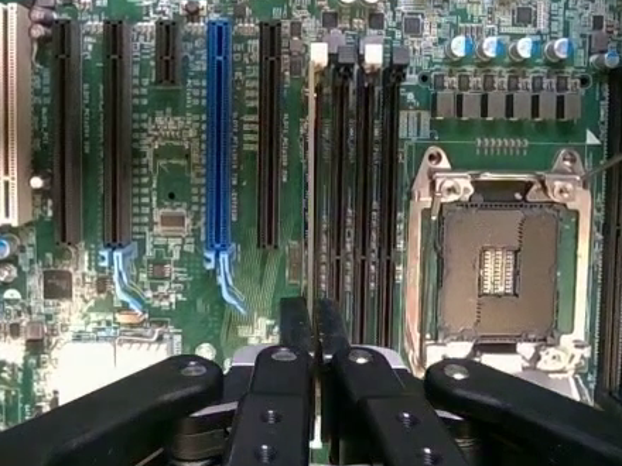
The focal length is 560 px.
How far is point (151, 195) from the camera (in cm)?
22.7
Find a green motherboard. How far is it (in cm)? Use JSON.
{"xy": [168, 195], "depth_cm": 22.6}
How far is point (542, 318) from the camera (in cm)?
22.9
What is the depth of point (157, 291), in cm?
22.8
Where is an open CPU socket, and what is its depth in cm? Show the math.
Position in the image: (499, 264)
Endpoints: (408, 261), (589, 264)
Size in pixels = sqrt((589 - 408)**2 + (264 - 261)**2) = 181 px
Actual size ~ 7.6 cm
Distance = focal length * actual size / size in pixels = 560 * 7.6 / 181 = 23.5 cm
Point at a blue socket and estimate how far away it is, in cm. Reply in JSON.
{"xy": [219, 137], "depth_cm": 22.1}
